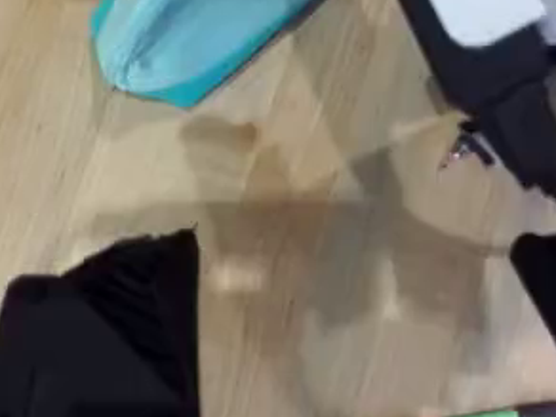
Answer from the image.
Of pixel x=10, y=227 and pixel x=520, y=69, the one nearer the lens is pixel x=520, y=69.
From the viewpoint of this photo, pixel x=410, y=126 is 39.8 cm away.
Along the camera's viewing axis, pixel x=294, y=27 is 40.2 cm out.
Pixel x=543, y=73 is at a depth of 19.0 cm.
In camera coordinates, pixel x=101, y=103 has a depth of 39.2 cm.
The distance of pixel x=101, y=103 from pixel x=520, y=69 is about 26.3 cm.
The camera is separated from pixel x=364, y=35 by 40.4 cm.
